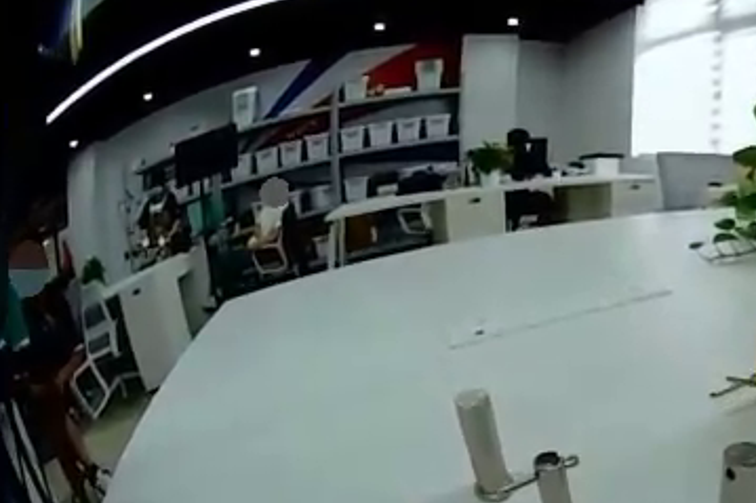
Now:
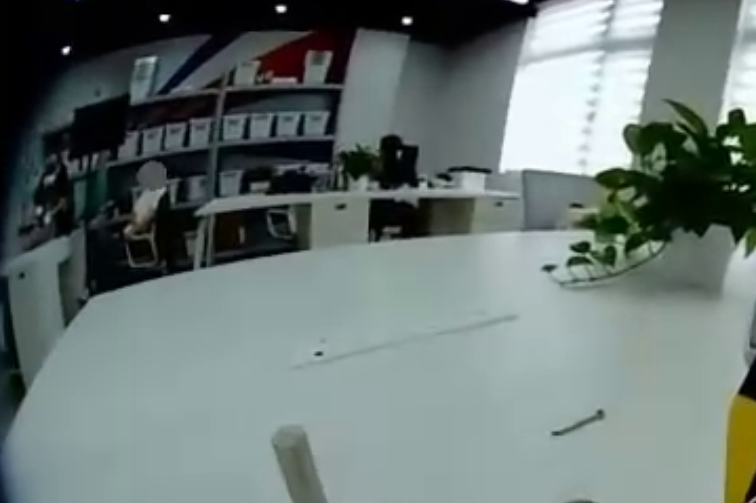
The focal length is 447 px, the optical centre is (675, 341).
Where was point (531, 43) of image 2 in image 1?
[644, 30]
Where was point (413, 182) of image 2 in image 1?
[546, 171]
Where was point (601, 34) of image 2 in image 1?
[713, 15]
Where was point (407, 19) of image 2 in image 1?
[513, 21]
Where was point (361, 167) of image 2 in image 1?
[490, 162]
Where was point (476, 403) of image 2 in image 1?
[638, 370]
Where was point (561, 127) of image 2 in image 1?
[688, 108]
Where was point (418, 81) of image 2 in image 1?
[536, 76]
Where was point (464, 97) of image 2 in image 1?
[586, 88]
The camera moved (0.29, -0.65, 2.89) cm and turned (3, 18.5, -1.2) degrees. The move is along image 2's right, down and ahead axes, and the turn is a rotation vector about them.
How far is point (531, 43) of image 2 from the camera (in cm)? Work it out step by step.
In image 1: (644, 30)
Lens distortion: too large to triangulate
Depth ≈ 372.5 cm
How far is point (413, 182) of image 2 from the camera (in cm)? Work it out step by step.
In image 1: (546, 171)
Lens distortion: too large to triangulate
Depth ≈ 312.2 cm
